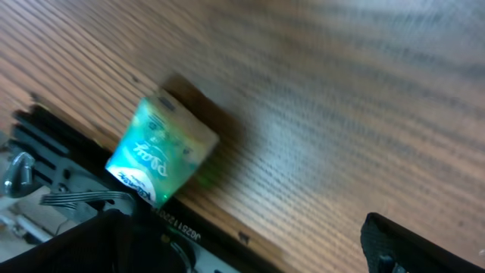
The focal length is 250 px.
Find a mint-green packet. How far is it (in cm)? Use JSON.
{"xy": [167, 143], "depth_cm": 15.0}
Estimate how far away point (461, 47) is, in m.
0.117
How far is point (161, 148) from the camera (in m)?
0.153
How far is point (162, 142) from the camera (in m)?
0.150
